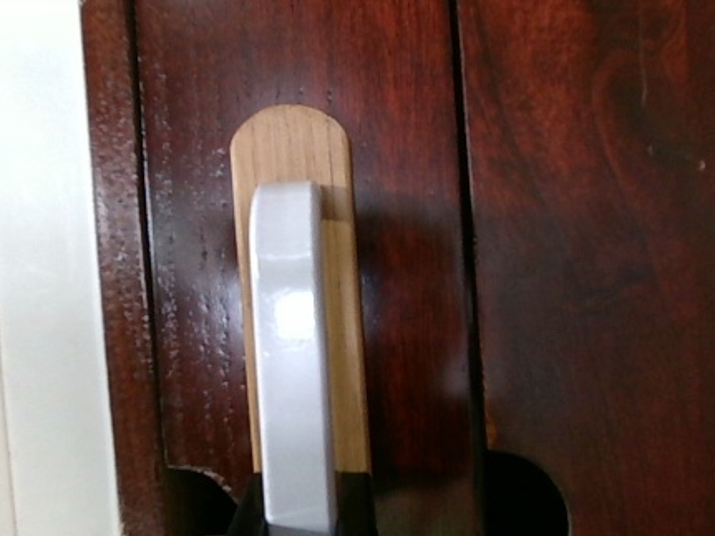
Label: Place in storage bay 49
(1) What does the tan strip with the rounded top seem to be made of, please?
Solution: Light-coloured wood
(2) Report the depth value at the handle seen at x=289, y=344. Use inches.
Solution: 5.3 inches
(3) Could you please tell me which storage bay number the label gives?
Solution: Bay 49
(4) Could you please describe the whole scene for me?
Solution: A glossy white, bar-shaped handle sits in front of a tan strip with a rounded top. Behind it are dark reddish-brown panels with narrow gaps between them and dark rounded openings near the bottom. A white area runs along the left edge.
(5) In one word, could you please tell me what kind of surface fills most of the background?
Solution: Wood
